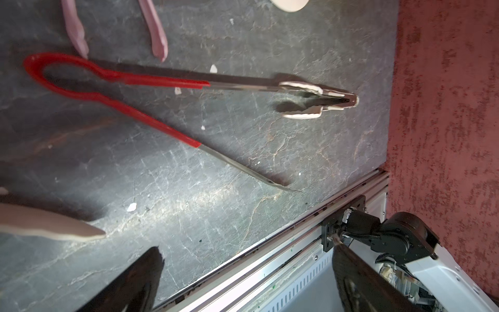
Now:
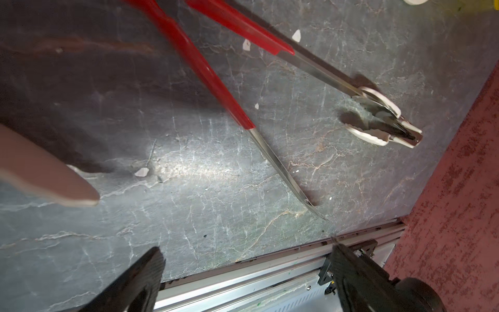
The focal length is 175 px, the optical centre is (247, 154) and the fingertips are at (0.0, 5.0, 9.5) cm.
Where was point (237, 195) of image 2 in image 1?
[215, 198]
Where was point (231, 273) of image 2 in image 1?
[237, 267]
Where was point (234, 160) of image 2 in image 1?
[201, 173]
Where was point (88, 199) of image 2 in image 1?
[98, 234]
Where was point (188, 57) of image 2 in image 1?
[135, 117]
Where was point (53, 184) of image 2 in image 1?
[70, 230]
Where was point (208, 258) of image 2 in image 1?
[210, 259]
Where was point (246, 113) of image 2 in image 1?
[195, 136]
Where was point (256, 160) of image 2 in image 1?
[219, 166]
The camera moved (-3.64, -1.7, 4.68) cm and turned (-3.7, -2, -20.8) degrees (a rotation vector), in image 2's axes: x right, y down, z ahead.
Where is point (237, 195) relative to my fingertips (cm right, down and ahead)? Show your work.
Match in image 1: (215, 198)
Lens distortion: small
Corrected for the turn = (215, 198) rotated by (3.7, 2, 20.8) degrees = (210, 173)
Parallax in x = 210 - 237 = -27 px
Pixels from centre = 210 - 247 = -37 px
Depth = (focal length * move right - pixels from centre * move ahead) / parallax = (175 * (-3.64) - (-37) * 4.68) / (-27) = (-637 - (-173.16)) / (-27) = -463.84 / (-27) = 17.2 cm
Right of the camera ~ -1.0 cm
Down from the camera ~ 3.7 cm
From the fingertips = (right, down, depth) - fingertips = (-1.0, 3.7, 17.2) - (0.0, 5.0, 9.5) = (-1.0, -1.3, 7.7) cm
If I closed now, would that point be between the fingertips? no
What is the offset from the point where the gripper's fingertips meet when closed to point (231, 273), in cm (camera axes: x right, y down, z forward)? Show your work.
Match in image 1: (237, 267)
Lens distortion: small
Corrected for the turn = (237, 267) rotated by (3.7, 2, 20.8) degrees = (207, 242)
Parallax in y = 242 - 273 = -31 px
Pixels from centre = 242 - 154 = 88 px
Depth = (focal length * move down - pixels from centre * move ahead) / parallax = (175 * (-1.7) - 88 * 4.68) / (-31) = (-297.5 - 411.84) / (-31) = -709.34 / (-31) = 22.9 cm
Right of the camera ~ -2.1 cm
Down from the camera ~ 14.6 cm
From the fingertips = (right, down, depth) - fingertips = (-2.1, 14.6, 22.9) - (0.0, 5.0, 9.5) = (-2.1, 9.6, 13.4) cm
If I closed now, would that point be between the fingertips? no
